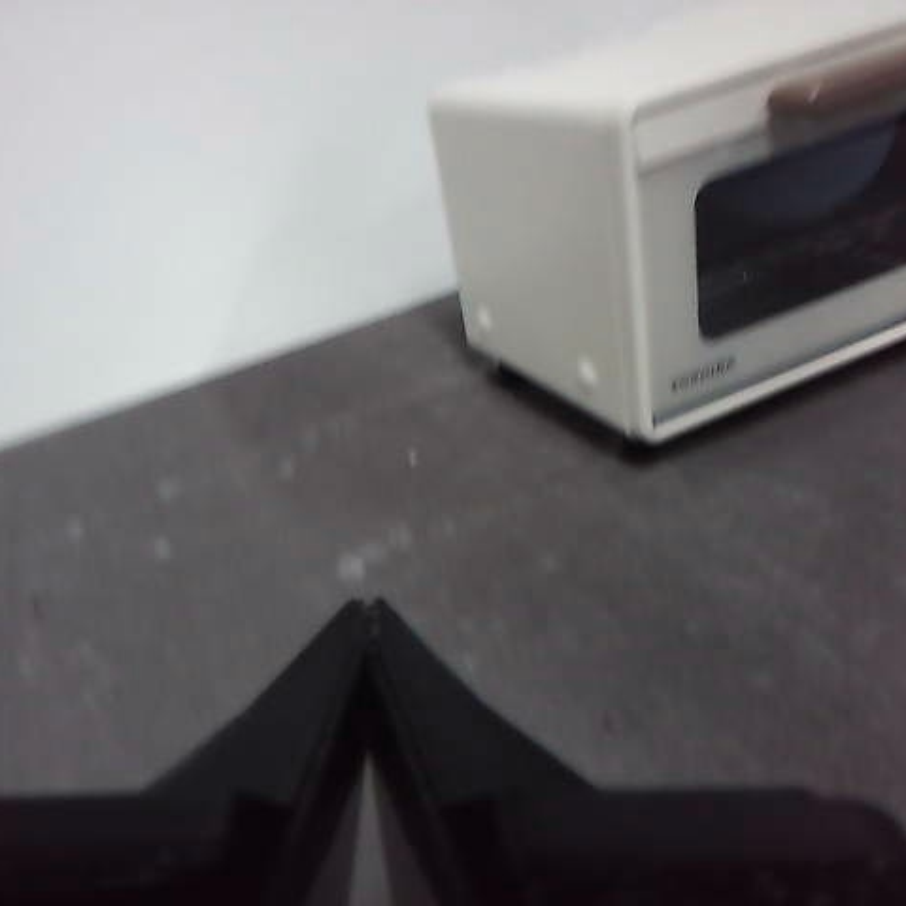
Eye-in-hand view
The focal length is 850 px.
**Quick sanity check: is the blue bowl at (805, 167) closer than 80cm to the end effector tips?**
yep

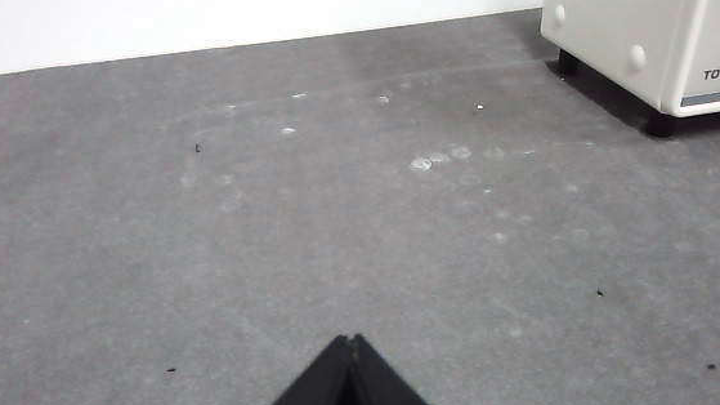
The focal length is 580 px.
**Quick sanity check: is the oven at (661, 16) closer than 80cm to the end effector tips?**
yep

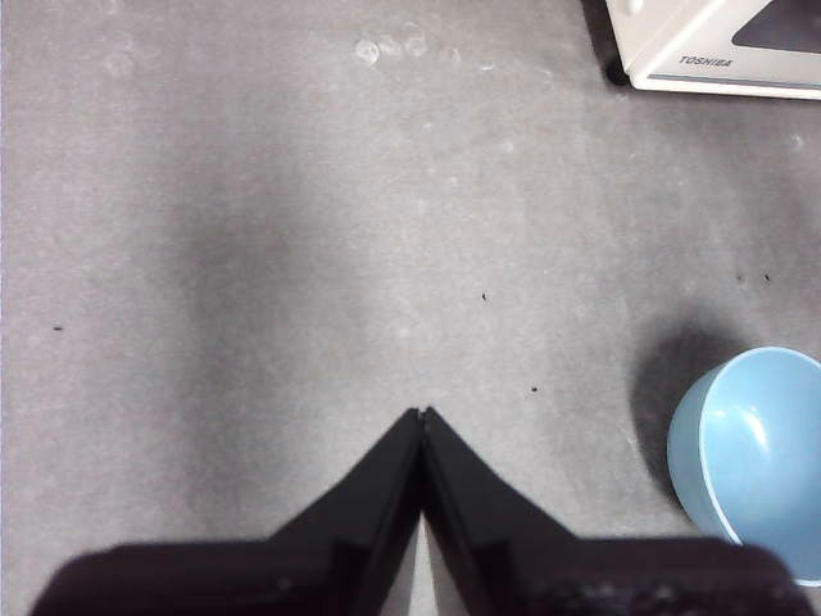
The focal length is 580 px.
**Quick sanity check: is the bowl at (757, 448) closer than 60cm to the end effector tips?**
yep

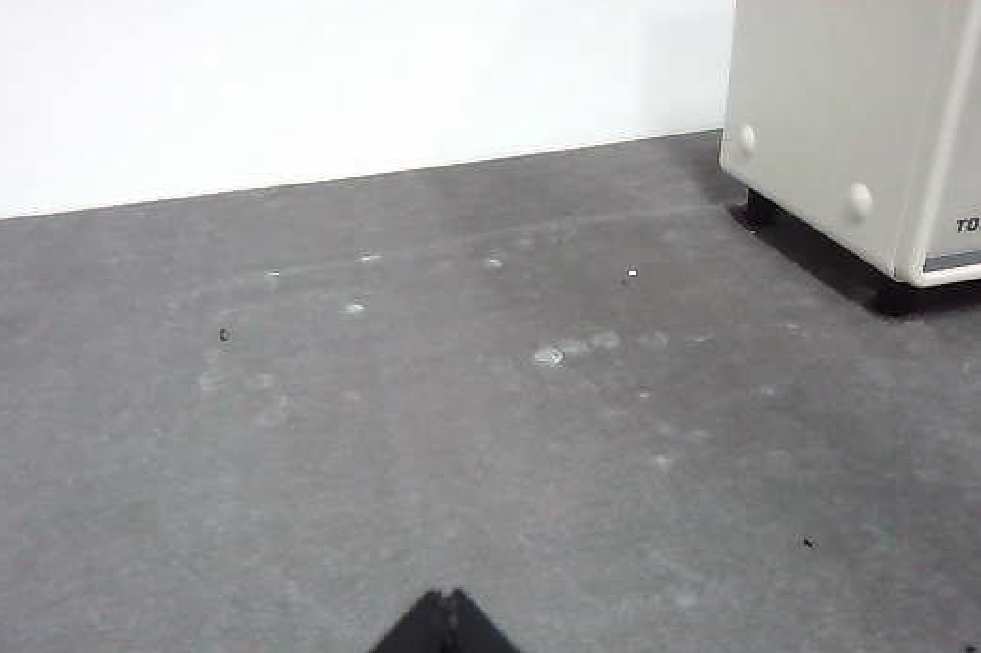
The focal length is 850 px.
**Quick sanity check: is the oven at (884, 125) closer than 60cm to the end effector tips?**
yep

